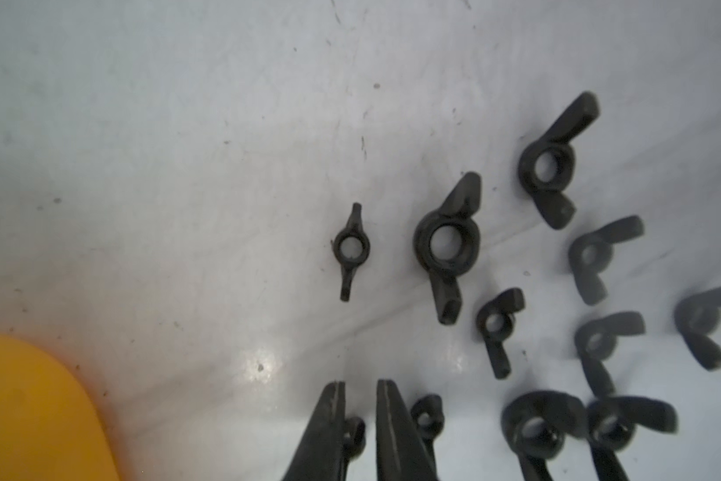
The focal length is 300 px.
(1) Before grasping the wing nuts at pixel 448,244, what lateral and vertical alignment move is needed? Roughly is fine. Spell it out.
Solution: Right three centimetres and up four centimetres
(2) How far must you still advance to be level with the wing nuts at pixel 448,244? Roughly is fine. Spell it out.
Solution: Two centimetres
